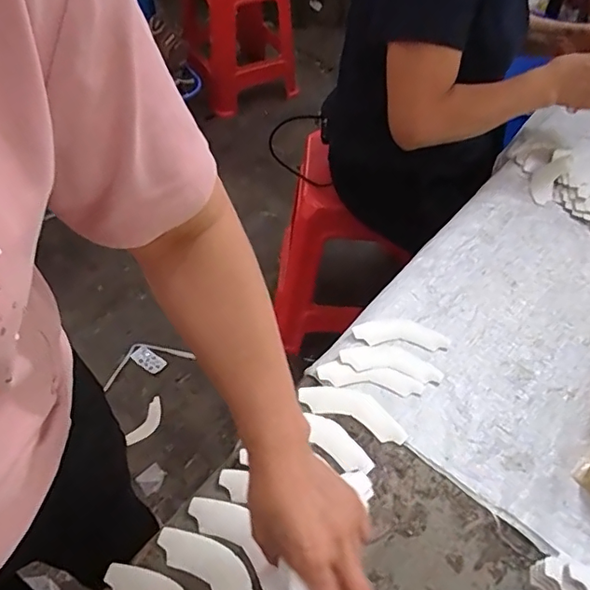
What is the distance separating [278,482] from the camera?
37.0cm

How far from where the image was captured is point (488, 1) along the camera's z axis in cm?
70.7

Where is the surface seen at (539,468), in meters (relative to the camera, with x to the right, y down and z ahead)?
(0.248, 0.176, 0.530)

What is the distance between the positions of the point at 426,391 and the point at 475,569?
0.582ft

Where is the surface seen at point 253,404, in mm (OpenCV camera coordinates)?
(-29, 76, 367)

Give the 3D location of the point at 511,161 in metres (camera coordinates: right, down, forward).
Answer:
(0.365, -0.225, 0.876)

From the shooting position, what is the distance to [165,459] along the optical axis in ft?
3.982

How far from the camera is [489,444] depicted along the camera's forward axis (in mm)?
544

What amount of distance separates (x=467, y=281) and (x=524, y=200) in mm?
226

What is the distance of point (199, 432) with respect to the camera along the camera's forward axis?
1.257m

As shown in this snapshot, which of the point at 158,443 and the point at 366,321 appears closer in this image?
the point at 366,321

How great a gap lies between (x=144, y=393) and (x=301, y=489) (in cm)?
102.9

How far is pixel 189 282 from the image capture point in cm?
33.9

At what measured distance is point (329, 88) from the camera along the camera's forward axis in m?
2.358

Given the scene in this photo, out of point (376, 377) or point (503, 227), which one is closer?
point (376, 377)

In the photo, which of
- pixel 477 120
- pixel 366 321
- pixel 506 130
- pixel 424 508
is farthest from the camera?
pixel 506 130

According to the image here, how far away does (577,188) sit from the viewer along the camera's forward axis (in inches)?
31.72

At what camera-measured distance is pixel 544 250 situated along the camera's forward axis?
0.757m

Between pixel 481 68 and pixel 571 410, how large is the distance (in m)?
0.472

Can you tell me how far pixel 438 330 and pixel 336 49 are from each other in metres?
2.083

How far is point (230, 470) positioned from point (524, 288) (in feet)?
1.480

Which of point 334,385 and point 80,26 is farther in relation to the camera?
point 334,385

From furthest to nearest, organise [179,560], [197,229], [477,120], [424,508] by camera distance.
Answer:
1. [477,120]
2. [424,508]
3. [179,560]
4. [197,229]
